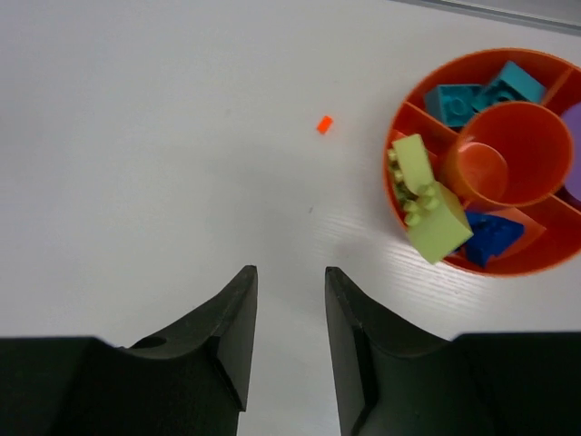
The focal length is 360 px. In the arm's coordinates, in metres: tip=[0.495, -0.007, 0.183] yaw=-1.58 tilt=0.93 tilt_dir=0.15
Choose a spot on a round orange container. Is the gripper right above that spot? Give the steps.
Round orange container: at (513, 183)
Spot straight below the gripper: (336, 255)
Error right in the picture ≈ 0.142 m
Error up in the picture ≈ 0.057 m
Picture right, in the arm's axes = (cos(yaw), sin(yaw)) = (cos(-1.58), sin(-1.58)) = (-0.009, -1.000)
Picture up, in the arm's axes = (-sin(yaw), cos(yaw)) = (1.000, -0.009)
Move = error right × picture right + error up × picture up = 0.142 × (-0.009, -1.000) + 0.057 × (1.000, -0.009) = (0.056, -0.143) m
Goal = tip + move = (0.495, -0.007) + (0.056, -0.143) = (0.551, -0.150) m
Length of the move = √(0.056² + (-0.143)²) = 0.154 m
Lined up (within 0.02 m)? 0.154 ≥ 0.02, so no
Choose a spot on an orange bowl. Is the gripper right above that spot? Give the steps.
Orange bowl: at (549, 242)
Spot straight below the gripper: (336, 255)
Error right in the picture ≈ 0.160 m
Error up in the picture ≈ 0.011 m
Picture right, in the arm's axes = (cos(yaw), sin(yaw)) = (cos(-1.58), sin(-1.58)) = (-0.009, -1.000)
Picture up, in the arm's axes = (-sin(yaw), cos(yaw)) = (1.000, -0.009)
Move = error right × picture right + error up × picture up = 0.160 × (-0.009, -1.000) + 0.011 × (1.000, -0.009) = (0.010, -0.160) m
Goal = tip + move = (0.495, -0.007) + (0.010, -0.160) = (0.505, -0.167) m
Length of the move = √(0.010² + (-0.160)²) = 0.160 m
Lined up (within 0.02 m)? 0.160 ≥ 0.02, so no
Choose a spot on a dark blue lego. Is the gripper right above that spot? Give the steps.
Dark blue lego: at (497, 233)
Spot straight below the gripper: (336, 255)
Error right in the picture ≈ 0.123 m
Error up in the picture ≈ 0.018 m
Picture right, in the arm's axes = (cos(yaw), sin(yaw)) = (cos(-1.58), sin(-1.58)) = (-0.009, -1.000)
Picture up, in the arm's axes = (-sin(yaw), cos(yaw)) = (1.000, -0.009)
Move = error right × picture right + error up × picture up = 0.123 × (-0.009, -1.000) + 0.018 × (1.000, -0.009) = (0.017, -0.123) m
Goal = tip + move = (0.495, -0.007) + (0.017, -0.123) = (0.512, -0.130) m
Length of the move = √(0.017² + (-0.123)²) = 0.124 m
Lined up (within 0.02 m)? 0.124 ≥ 0.02, so no
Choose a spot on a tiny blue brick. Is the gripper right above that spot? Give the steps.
Tiny blue brick: at (448, 102)
Spot straight below the gripper: (336, 255)
Error right in the picture ≈ 0.091 m
Error up in the picture ≈ 0.116 m
Picture right, in the arm's axes = (cos(yaw), sin(yaw)) = (cos(-1.58), sin(-1.58)) = (-0.009, -1.000)
Picture up, in the arm's axes = (-sin(yaw), cos(yaw)) = (1.000, -0.009)
Move = error right × picture right + error up × picture up = 0.091 × (-0.009, -1.000) + 0.116 × (1.000, -0.009) = (0.115, -0.092) m
Goal = tip + move = (0.495, -0.007) + (0.115, -0.092) = (0.610, -0.099) m
Length of the move = √(0.115² + (-0.092)²) = 0.147 m
Lined up (within 0.02 m)? 0.147 ≥ 0.02, so no
